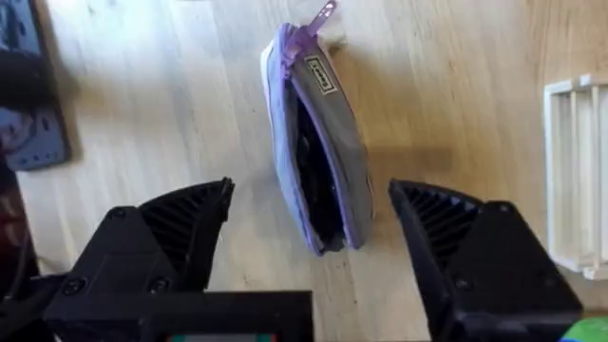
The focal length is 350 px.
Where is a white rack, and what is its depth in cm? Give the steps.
Position in the image: (579, 171)
Edges: (575, 79), (575, 272)
Span in the image = 272 - 79 = 193 px
Physical span ≈ 18.4 cm
Depth = focal length · physical span / span in the image = 350 · 18.4 / 193 = 33.4 cm
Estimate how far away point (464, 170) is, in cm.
37.8
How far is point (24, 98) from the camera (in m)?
0.38
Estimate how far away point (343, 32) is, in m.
0.38
